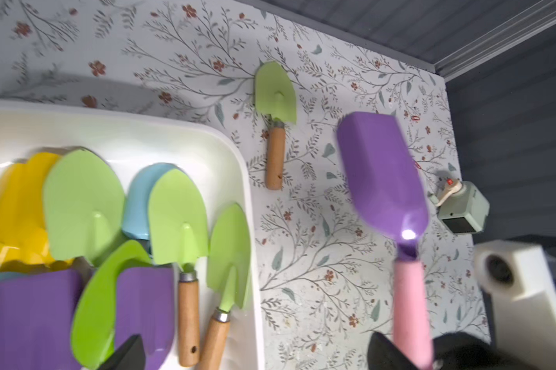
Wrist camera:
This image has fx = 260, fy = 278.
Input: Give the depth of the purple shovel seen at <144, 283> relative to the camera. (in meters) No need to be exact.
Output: 0.24 meters
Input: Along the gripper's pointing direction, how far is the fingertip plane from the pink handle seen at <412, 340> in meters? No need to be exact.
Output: 0.04 meters
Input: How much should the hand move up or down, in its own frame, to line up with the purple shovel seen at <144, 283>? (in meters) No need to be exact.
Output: down: 0.08 meters
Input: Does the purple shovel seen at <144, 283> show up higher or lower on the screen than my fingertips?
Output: higher
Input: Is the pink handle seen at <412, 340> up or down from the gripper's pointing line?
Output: down
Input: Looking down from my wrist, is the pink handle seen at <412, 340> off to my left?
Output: no
